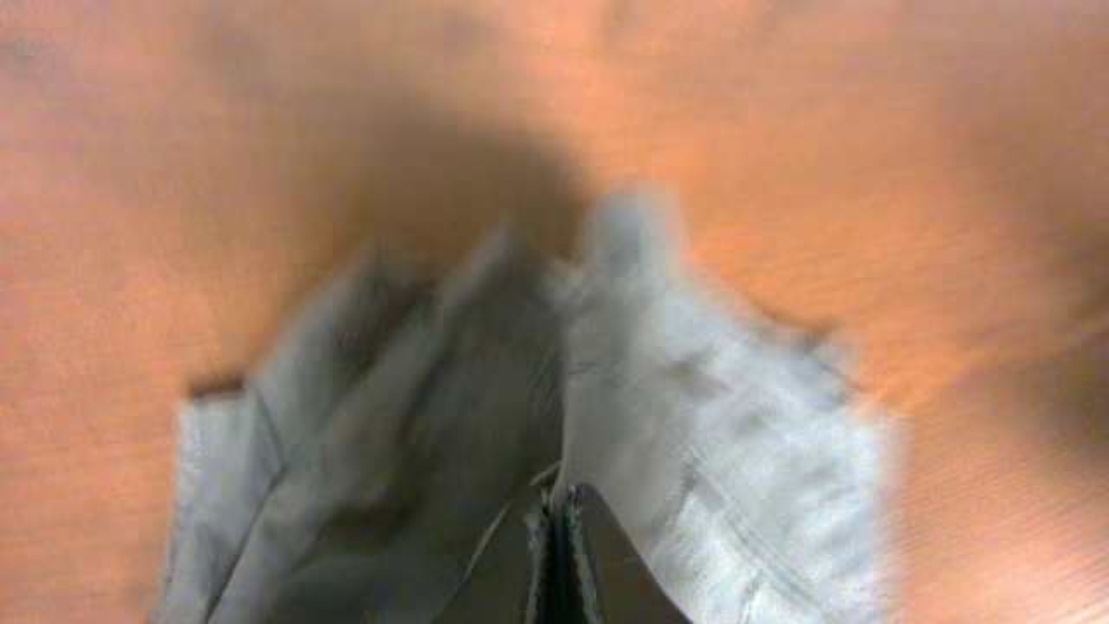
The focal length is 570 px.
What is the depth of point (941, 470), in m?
0.337
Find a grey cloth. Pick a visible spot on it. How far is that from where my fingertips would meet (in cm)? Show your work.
Where the fingertips would meet: pixel (553, 512), depth ≈ 9.5 cm
Grey cloth: pixel (356, 465), depth ≈ 26.4 cm
Forward = object depth - fingertip depth = 26.4 - 9.5 = 16.9 cm
Right of the fingertips ≈ -9.5 cm
Down from the fingertips ≈ 3.8 cm
Straight-line distance = √(forward² + right² + down²) = √(16.9² + (-9.5)² + 3.8²) = 19.8 cm
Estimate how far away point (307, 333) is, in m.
0.269
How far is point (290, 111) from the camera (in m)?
0.288
